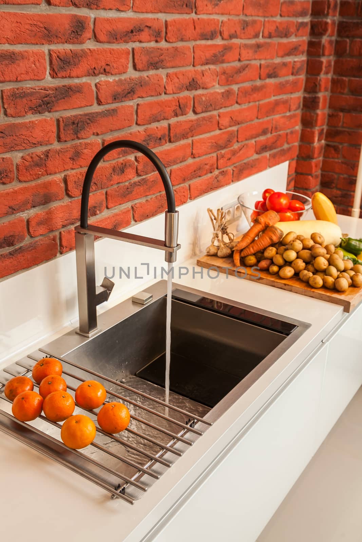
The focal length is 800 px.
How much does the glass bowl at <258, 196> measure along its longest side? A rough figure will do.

0.2 m

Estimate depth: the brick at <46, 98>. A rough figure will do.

1.7 m

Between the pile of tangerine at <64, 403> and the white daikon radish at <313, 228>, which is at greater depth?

the white daikon radish

